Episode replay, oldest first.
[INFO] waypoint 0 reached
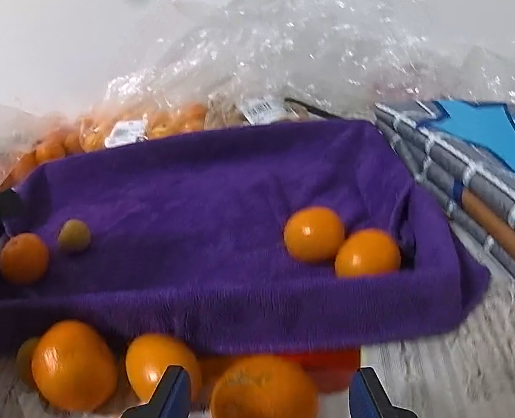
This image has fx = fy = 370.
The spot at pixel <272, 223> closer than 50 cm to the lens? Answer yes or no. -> yes
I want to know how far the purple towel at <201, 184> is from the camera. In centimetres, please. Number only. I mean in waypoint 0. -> 31.8
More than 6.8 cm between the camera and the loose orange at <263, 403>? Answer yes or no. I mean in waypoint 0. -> yes
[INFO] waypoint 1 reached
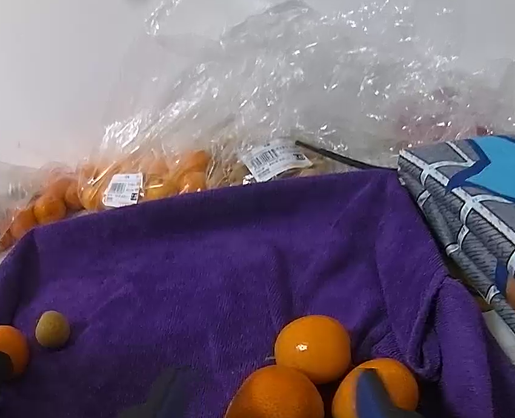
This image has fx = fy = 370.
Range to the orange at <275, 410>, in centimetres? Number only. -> 11.7
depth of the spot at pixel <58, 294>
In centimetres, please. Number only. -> 27.0
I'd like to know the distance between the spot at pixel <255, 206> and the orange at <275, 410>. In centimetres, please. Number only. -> 18.0
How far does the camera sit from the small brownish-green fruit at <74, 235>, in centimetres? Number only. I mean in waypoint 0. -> 24.8
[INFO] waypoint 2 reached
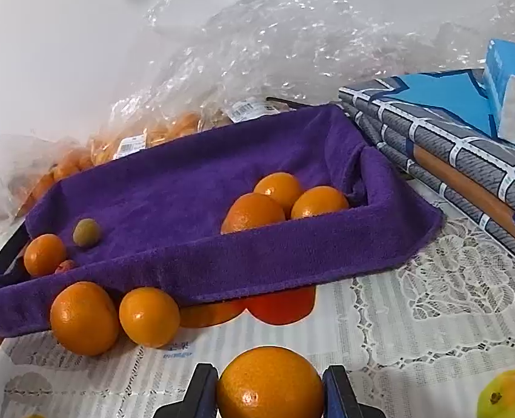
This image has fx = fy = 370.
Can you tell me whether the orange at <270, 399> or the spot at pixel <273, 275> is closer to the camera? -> orange at <270, 399>
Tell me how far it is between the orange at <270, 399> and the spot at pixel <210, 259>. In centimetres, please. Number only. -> 10.9
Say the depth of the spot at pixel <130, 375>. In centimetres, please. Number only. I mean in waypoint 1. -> 18.3
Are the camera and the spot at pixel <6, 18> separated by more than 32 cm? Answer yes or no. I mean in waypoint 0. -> yes
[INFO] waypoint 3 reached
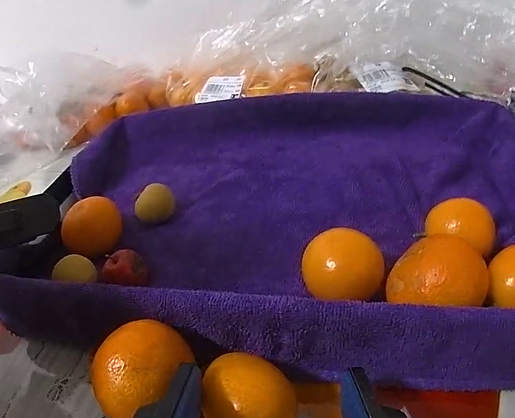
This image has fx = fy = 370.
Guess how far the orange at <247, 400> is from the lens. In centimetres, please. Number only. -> 10.0
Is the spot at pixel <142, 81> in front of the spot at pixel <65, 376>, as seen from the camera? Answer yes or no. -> no
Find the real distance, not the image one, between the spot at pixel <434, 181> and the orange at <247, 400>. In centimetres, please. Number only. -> 17.7
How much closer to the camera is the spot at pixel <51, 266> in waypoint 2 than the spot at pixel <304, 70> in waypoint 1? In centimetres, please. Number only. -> 8.9
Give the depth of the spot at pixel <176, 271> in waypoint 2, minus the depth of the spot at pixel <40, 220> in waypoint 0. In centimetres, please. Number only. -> -10.2
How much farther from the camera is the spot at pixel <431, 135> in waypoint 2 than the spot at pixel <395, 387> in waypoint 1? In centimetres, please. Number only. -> 10.7
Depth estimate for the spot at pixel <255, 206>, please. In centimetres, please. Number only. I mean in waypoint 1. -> 28.1
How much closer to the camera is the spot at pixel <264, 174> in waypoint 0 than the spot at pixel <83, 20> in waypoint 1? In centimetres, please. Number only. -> 8.2
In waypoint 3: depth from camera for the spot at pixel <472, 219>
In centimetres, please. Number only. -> 14.2
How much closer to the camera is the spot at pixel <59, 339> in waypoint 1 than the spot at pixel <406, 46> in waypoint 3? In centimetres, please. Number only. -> 11.7
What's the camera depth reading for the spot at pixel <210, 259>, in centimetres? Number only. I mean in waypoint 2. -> 19.8
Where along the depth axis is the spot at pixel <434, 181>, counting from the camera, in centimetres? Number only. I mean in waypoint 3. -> 21.4
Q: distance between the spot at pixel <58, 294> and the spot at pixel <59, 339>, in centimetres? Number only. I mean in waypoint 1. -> 7.2
